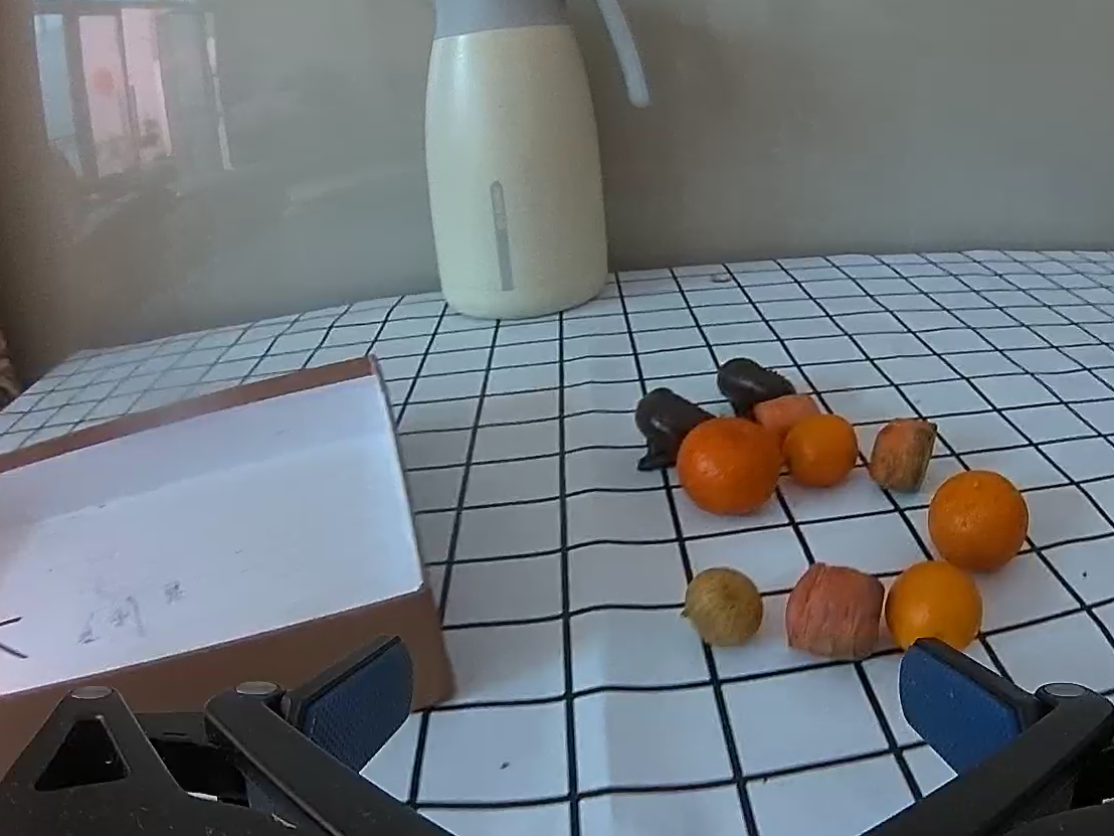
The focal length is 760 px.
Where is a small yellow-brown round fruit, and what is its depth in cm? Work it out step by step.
Position in the image: (722, 610)
Edge pixels: (684, 606), (762, 606)
Span in pixels = 762 − 684 = 78 px
Actual span ≈ 2.6 cm
Depth = focal length × actual span ÷ span in pixels = 760 × 2.6 ÷ 78 = 25.3 cm
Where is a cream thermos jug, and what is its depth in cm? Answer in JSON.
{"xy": [510, 133], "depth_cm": 47.9}
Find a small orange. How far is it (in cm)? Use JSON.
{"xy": [979, 514], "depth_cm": 25.8}
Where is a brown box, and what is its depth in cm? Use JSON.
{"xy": [169, 555], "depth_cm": 29.4}
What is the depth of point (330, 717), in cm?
10.2
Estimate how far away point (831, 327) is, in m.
0.503
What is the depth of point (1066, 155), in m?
0.642
